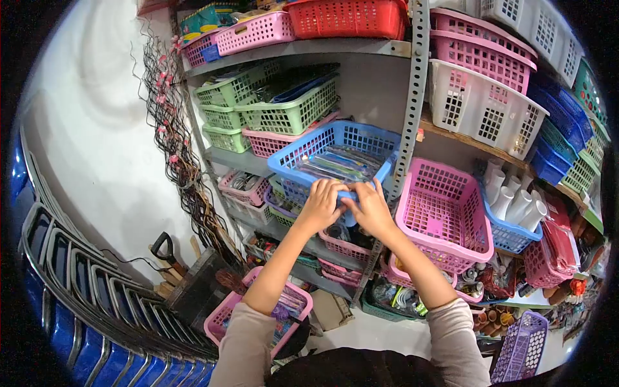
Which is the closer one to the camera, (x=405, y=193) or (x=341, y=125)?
(x=405, y=193)

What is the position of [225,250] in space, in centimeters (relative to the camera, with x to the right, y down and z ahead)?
(-62.1, 41.2, 124.1)

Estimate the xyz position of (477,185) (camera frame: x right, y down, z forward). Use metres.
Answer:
(0.626, -0.023, 0.564)

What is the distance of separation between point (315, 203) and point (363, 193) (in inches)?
4.24

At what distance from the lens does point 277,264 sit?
40.5 cm

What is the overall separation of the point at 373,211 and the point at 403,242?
8.7 cm

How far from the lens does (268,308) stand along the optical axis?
38.6 centimetres

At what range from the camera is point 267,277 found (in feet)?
1.311

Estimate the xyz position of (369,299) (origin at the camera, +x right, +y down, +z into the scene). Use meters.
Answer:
(0.366, 0.712, 1.133)

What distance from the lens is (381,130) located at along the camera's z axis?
0.696 meters

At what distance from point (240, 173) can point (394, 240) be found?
3.219 ft

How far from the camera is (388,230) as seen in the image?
0.358 metres

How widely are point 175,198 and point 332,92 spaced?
36.82 inches

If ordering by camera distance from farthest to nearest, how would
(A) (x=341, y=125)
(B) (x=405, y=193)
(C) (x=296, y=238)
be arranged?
(A) (x=341, y=125)
(B) (x=405, y=193)
(C) (x=296, y=238)

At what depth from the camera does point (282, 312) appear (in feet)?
2.039

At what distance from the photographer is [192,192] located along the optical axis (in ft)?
3.032

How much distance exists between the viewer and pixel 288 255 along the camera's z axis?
409 millimetres

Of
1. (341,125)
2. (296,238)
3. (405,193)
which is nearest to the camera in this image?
(296,238)

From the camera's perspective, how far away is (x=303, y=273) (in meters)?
1.361

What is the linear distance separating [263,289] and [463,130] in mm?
604

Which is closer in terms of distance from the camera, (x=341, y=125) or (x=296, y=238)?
(x=296, y=238)

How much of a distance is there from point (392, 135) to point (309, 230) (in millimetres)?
498
